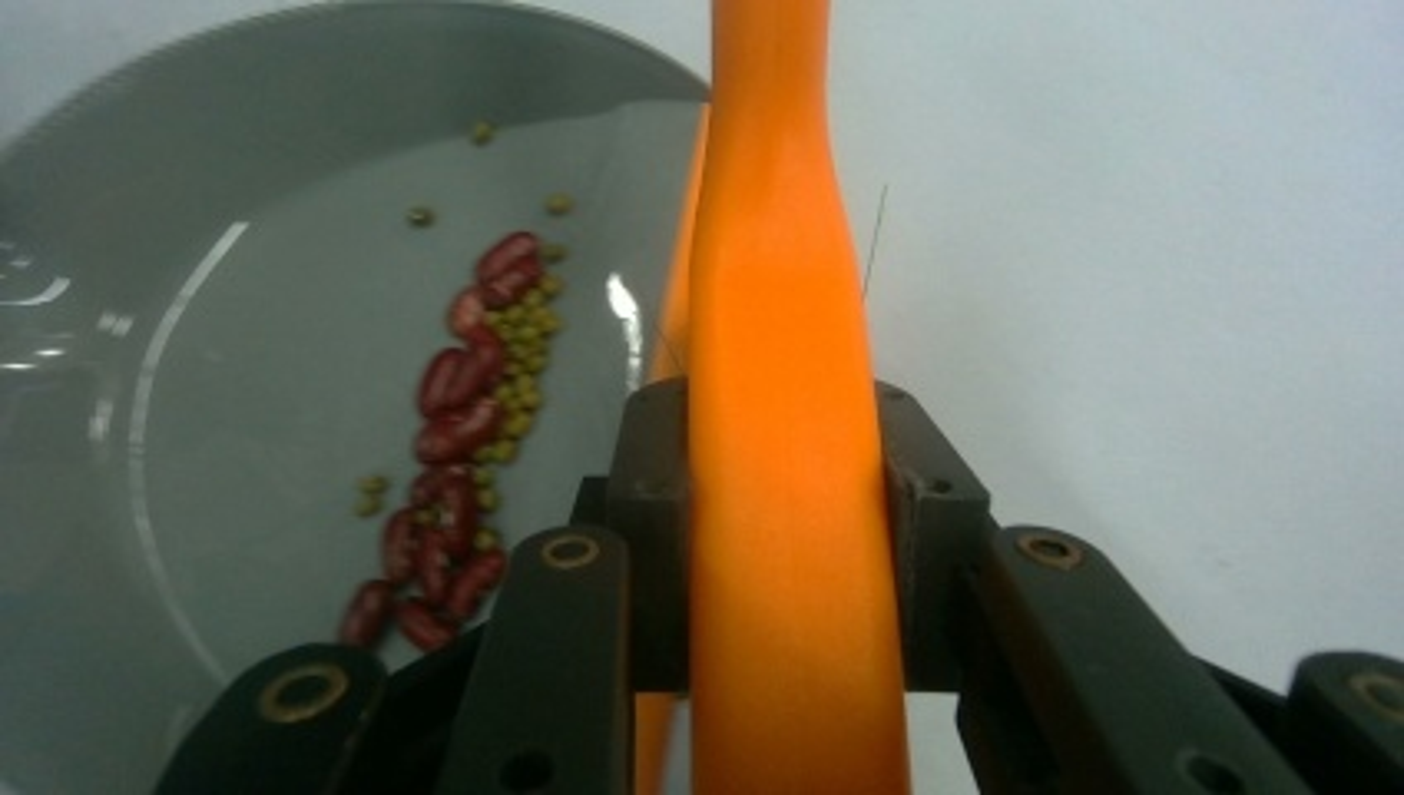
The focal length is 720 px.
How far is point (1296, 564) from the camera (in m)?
0.146
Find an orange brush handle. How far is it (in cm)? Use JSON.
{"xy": [796, 657], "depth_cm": 7.3}
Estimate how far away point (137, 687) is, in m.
0.139
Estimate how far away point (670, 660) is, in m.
0.079
